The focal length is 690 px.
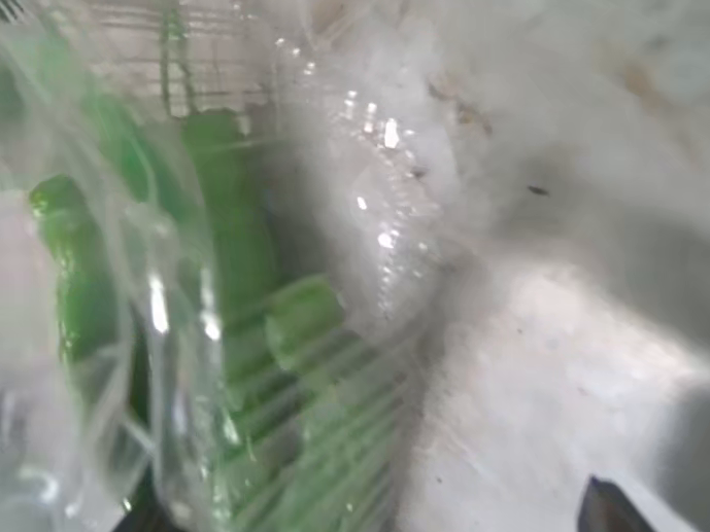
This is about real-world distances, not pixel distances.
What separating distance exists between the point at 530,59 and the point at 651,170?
0.92 inches

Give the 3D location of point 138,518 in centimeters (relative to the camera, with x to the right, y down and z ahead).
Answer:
(-2.6, 2.8, 9.3)

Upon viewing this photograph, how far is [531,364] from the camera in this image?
0.117m

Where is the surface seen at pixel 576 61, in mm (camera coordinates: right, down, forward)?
(31, -27, 93)

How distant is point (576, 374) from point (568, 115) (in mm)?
38

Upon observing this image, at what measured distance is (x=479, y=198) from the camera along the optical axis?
0.115 meters

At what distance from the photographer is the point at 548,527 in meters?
0.124

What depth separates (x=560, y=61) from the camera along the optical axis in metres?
0.095

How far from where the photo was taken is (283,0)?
5.65 inches

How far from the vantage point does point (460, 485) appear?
140 mm

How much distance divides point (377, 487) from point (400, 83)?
0.270 ft

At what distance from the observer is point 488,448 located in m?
0.131

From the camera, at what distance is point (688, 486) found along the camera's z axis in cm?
10.0

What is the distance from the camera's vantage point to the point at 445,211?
122 millimetres

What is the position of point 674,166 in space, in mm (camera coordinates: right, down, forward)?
(41, -12, 86)
